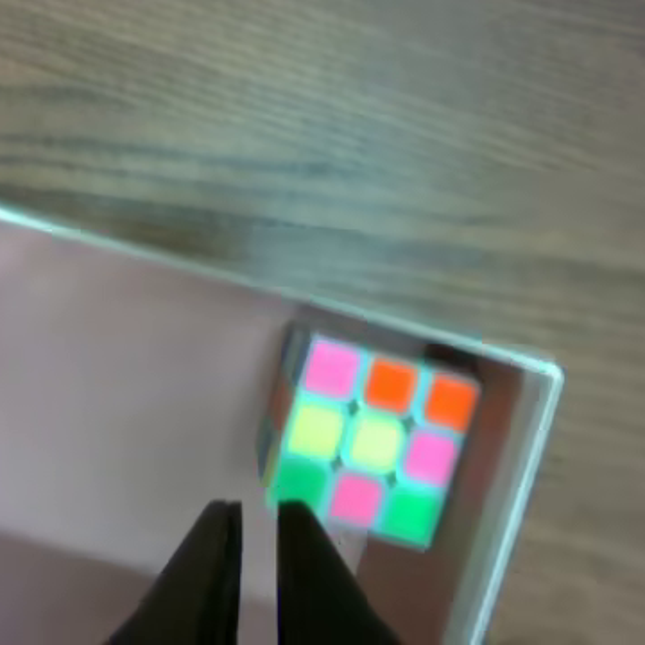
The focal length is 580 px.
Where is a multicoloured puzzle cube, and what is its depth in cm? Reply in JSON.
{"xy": [369, 414], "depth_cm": 18.0}
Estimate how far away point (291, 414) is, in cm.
18.0
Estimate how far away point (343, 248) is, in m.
0.23
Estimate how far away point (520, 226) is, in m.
0.24
